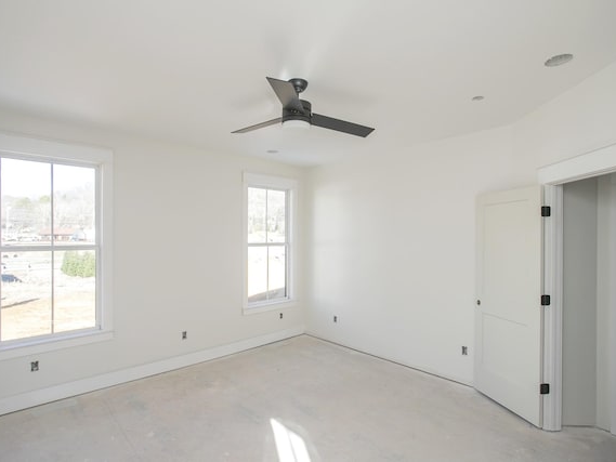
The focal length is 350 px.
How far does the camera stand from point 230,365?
4.44 metres

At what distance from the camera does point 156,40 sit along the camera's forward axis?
2062 millimetres

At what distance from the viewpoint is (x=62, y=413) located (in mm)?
3231

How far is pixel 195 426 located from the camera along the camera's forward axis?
9.82 ft

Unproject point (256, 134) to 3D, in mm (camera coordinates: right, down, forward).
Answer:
(-580, -1081, 3951)

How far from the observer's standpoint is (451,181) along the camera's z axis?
3.98m

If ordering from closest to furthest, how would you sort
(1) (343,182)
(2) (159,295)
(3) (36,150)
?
(3) (36,150) → (2) (159,295) → (1) (343,182)

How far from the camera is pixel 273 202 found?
219 inches

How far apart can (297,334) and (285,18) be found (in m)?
4.78

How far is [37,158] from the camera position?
3.51 m

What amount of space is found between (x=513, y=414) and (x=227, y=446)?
2.50 meters

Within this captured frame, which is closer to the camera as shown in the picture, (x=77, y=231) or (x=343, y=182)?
(x=77, y=231)

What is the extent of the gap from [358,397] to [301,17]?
10.8ft

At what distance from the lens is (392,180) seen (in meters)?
4.60

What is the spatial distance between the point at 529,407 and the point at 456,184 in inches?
89.7

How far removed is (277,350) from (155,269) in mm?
2015

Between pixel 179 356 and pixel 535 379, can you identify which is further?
pixel 179 356

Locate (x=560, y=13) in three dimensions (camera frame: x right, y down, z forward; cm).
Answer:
(129, -111, 175)

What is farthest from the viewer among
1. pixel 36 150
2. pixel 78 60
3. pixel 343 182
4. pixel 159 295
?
pixel 343 182

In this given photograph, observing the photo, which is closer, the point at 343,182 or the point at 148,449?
the point at 148,449

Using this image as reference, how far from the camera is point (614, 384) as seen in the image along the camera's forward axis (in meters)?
2.79

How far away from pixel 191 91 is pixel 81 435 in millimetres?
2901

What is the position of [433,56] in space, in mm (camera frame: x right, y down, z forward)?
(796, -1102, 2194)
